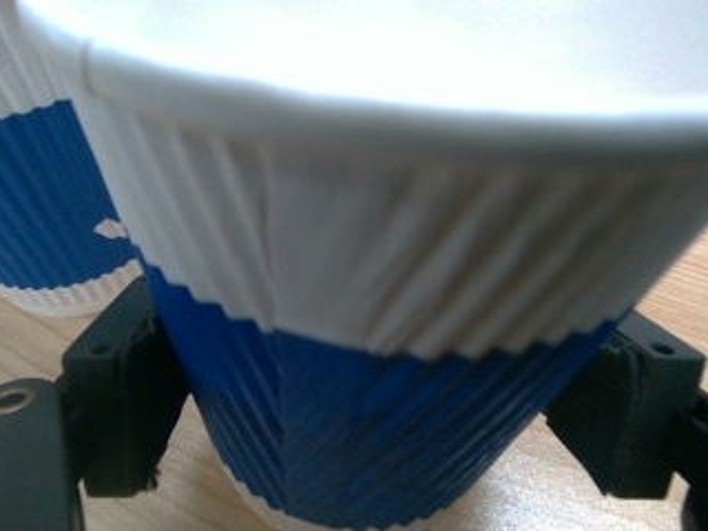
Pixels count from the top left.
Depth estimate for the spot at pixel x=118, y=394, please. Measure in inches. About 2.5 inches.
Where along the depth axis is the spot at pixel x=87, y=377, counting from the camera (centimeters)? About 6.2 centimeters.
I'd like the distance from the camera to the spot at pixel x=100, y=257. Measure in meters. About 0.106 meters.
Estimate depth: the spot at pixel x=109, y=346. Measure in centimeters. About 6.4 centimeters.
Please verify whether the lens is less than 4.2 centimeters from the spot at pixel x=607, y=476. No.
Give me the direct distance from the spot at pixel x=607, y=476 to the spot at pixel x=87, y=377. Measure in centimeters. About 7.9 centimeters.
